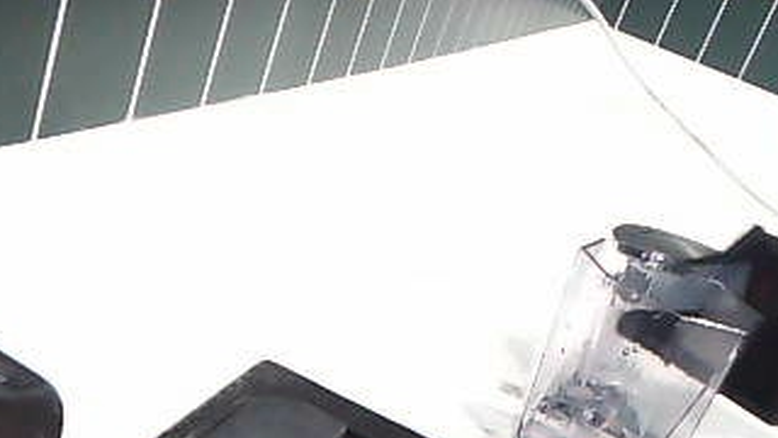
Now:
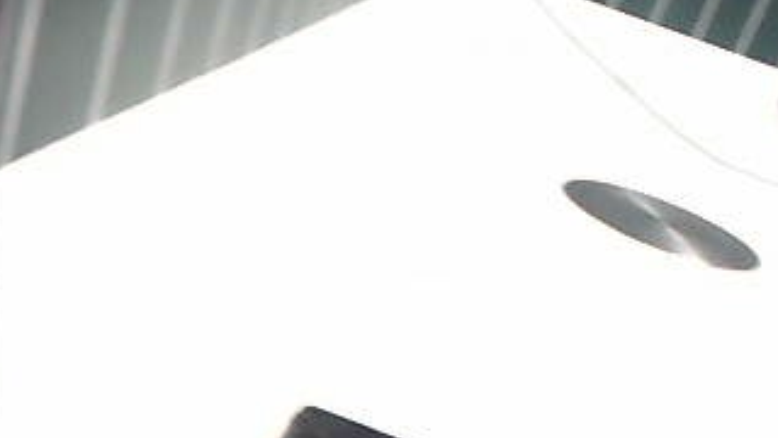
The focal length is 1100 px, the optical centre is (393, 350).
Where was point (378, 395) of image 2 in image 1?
[342, 364]
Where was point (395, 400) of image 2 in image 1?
[356, 370]
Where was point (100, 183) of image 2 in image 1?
[132, 167]
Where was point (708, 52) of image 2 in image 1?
out of view
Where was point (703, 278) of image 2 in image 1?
hidden
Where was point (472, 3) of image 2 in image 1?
[593, 66]
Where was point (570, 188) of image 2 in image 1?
[623, 232]
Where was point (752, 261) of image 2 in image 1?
out of view
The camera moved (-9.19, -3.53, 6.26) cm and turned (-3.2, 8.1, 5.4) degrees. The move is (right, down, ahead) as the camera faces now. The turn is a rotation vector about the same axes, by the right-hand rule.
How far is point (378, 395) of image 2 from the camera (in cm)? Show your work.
In image 1: (342, 364)
Lens distortion: small
Without the rotation = (342, 364) rotated by (3.2, -8.1, -5.4) degrees = (183, 314)
Disparity in x = 183 - 378 = -195 px
Pixels from centre = 183 - 393 = -210 px
Depth = (focal length * move right - pixels from centre * move ahead) / disparity = (1100 * (-9.19) - (-210) * 6.26) / (-195) = (-10109 - (-1314.6)) / (-195) = -8794.4 / (-195) = 45.1 cm
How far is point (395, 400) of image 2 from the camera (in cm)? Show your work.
In image 1: (356, 370)
Lens distortion: small
Without the rotation = (356, 370) rotated by (3.2, -8.1, -5.4) degrees = (198, 319)
Disparity in x = 198 - 395 = -197 px
Pixels from centre = 198 - 393 = -195 px
Depth = (focal length * move right - pixels from centre * move ahead) / disparity = (1100 * (-9.19) - (-195) * 6.26) / (-197) = (-10109 - (-1220.7)) / (-197) = -8888.3 / (-197) = 45.1 cm
